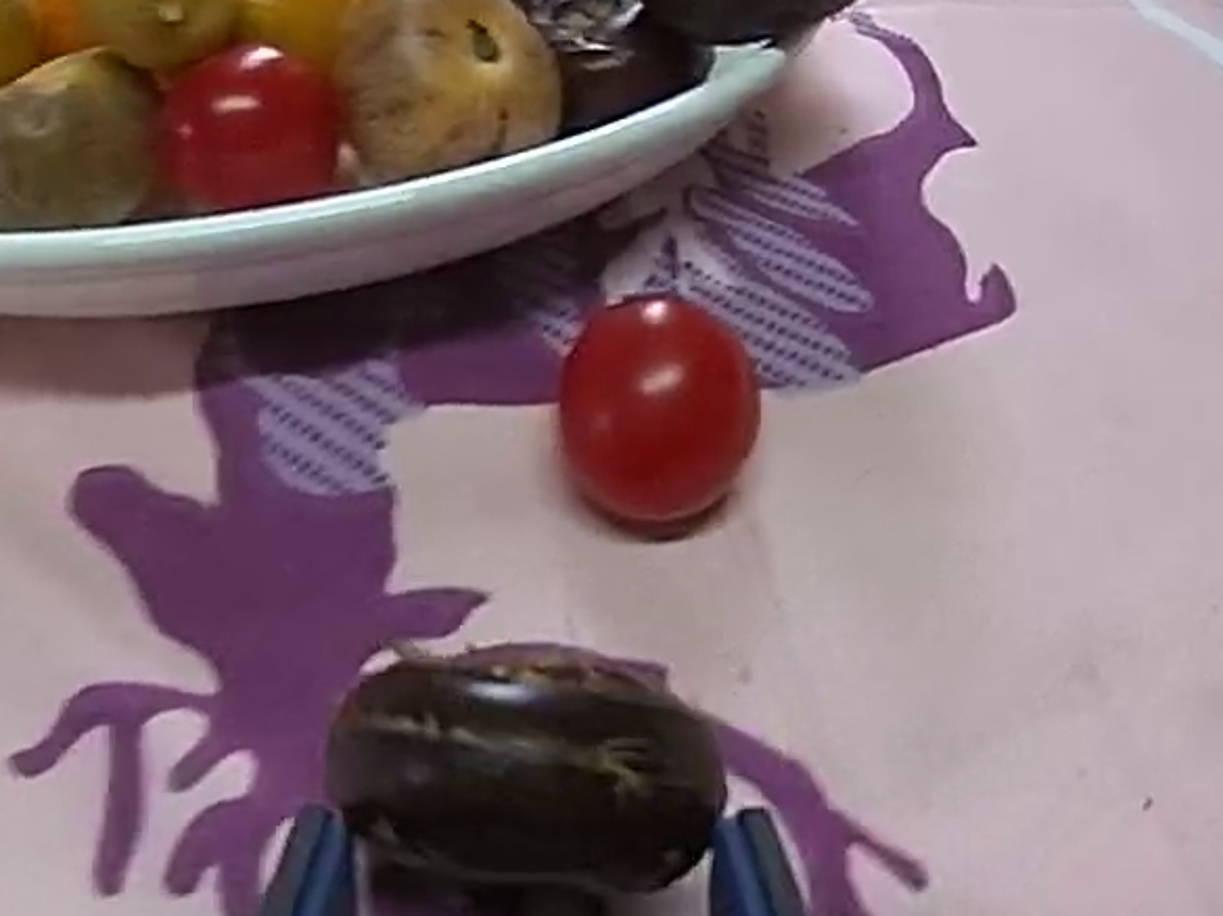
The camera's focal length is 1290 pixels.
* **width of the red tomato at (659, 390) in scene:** 2.7 centimeters
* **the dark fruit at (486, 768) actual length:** 3.8 centimeters
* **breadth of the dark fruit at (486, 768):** 2.4 centimeters
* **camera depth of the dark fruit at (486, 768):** 11.7 centimeters
